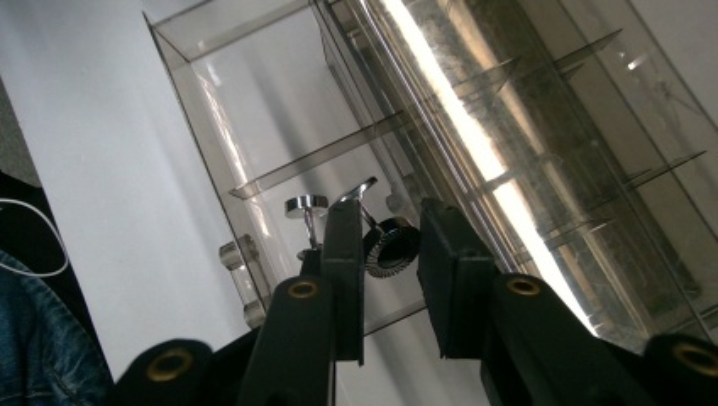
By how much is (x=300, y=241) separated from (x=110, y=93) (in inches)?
6.33

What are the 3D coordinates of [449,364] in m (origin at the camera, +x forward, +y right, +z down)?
(0.213, 0.053, 0.094)

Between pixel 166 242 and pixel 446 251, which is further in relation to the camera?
pixel 166 242

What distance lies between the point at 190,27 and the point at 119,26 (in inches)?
1.93

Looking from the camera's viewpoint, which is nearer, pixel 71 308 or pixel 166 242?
pixel 166 242

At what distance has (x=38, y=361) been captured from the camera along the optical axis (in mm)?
272

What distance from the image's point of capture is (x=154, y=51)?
246 millimetres

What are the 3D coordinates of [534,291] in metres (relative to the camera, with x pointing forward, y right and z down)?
(0.069, 0.033, 0.017)

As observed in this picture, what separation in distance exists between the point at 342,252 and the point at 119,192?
0.706 feet

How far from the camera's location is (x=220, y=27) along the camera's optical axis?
0.811 feet

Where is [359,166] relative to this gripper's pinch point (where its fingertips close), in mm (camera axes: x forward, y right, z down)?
(119, -8, -29)

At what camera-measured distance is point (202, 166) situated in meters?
0.233

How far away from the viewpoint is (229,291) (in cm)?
22.1

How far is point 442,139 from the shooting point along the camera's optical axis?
12.9cm

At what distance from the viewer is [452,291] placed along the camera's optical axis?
0.074 m

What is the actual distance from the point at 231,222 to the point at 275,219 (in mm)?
94

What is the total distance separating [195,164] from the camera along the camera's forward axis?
0.766 ft

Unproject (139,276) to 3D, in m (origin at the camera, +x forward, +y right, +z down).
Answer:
(0.224, -0.134, 0.045)

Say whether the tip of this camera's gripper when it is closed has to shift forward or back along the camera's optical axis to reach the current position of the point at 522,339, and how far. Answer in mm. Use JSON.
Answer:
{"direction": "back", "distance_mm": 55}

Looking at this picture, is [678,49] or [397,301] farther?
[678,49]

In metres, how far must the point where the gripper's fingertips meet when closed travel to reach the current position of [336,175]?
0.123

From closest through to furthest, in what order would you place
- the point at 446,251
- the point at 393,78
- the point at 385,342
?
the point at 446,251
the point at 393,78
the point at 385,342

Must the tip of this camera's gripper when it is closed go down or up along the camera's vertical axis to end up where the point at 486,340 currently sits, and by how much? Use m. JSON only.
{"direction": "down", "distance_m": 0.021}

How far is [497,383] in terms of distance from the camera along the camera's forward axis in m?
0.068

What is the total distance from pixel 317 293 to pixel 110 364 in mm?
219

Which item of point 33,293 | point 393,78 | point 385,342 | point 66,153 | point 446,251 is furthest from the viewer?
point 33,293

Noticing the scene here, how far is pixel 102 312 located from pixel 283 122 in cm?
16.0
